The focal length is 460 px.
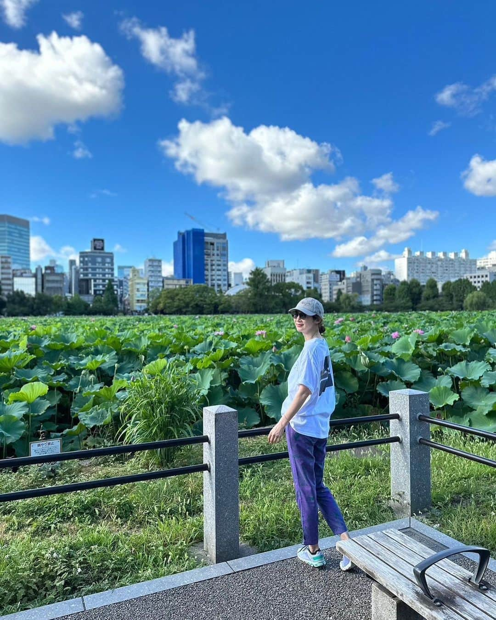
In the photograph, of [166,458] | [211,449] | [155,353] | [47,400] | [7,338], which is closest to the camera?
[211,449]

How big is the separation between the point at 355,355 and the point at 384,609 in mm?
4955

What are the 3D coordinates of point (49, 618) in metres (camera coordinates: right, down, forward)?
(-0.96, 1.50, 2.23)

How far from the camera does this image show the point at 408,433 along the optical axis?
3256 mm

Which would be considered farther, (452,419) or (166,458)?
(452,419)

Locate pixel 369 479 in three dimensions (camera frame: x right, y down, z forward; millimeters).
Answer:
(1038, 1456, 3930)

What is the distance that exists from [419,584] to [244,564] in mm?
1297

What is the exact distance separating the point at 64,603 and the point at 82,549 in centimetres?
55

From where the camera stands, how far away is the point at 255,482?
4.00 meters

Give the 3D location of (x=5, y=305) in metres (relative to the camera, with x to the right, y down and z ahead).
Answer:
(-36.11, -0.72, 68.12)

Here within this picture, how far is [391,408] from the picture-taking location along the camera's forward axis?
11.3 feet

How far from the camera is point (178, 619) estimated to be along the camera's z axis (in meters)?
2.19

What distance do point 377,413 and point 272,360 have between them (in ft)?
5.71

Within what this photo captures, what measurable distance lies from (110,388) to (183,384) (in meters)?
1.12

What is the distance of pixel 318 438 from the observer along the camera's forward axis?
254 centimetres

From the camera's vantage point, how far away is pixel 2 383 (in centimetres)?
641

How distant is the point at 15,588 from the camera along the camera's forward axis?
251cm

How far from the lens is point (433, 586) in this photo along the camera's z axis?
1.75m

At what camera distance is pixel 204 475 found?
2873 mm

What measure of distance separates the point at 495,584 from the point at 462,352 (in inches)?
235

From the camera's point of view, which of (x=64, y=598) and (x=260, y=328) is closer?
(x=64, y=598)

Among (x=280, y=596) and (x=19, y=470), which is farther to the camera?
(x=19, y=470)

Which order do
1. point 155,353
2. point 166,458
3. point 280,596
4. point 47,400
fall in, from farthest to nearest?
point 155,353
point 47,400
point 166,458
point 280,596
